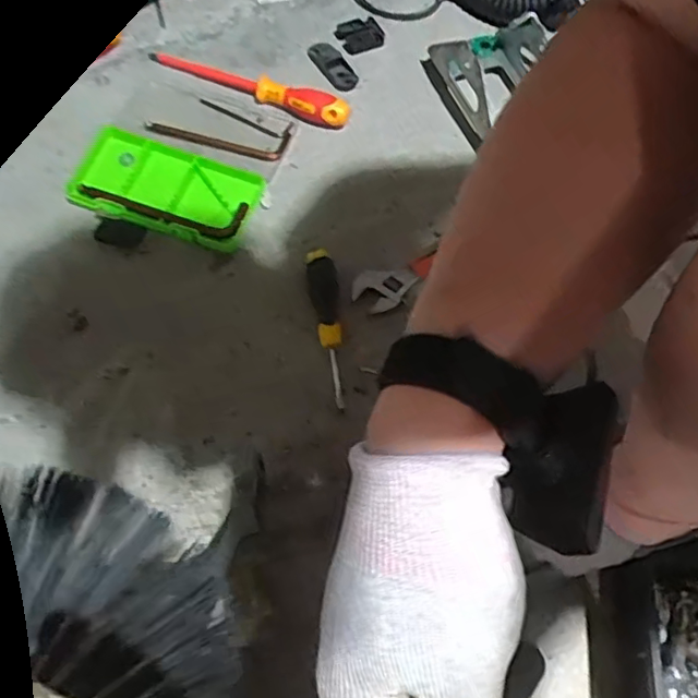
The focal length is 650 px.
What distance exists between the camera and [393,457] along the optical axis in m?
0.23

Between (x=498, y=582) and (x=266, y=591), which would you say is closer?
(x=498, y=582)

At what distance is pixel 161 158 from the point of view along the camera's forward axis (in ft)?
2.28

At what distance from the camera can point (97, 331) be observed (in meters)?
0.62

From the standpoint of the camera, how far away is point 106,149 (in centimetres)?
69.5

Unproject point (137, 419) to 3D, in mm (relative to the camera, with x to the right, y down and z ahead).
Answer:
(-189, 63, 584)

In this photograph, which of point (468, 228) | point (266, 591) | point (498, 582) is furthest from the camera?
point (266, 591)

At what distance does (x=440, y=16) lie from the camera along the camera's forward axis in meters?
0.83

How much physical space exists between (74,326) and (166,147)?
0.725ft

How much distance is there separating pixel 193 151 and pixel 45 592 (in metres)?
0.54

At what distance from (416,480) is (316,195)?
0.53m

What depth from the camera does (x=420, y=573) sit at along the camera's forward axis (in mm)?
217

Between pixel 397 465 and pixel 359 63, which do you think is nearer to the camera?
pixel 397 465

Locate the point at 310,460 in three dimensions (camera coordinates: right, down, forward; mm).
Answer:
(-35, 101, 587)

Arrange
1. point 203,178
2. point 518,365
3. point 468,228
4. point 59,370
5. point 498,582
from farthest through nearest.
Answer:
point 203,178 → point 59,370 → point 468,228 → point 518,365 → point 498,582

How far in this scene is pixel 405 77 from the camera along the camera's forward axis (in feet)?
2.59

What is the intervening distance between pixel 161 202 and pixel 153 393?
0.21m

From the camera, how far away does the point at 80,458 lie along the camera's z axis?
1.868 feet

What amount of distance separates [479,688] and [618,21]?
0.27m

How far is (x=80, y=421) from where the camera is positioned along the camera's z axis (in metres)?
0.58

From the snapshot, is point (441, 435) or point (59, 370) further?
point (59, 370)

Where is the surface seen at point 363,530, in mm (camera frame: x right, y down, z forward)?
(5, 65, 232)

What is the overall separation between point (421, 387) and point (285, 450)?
369 millimetres
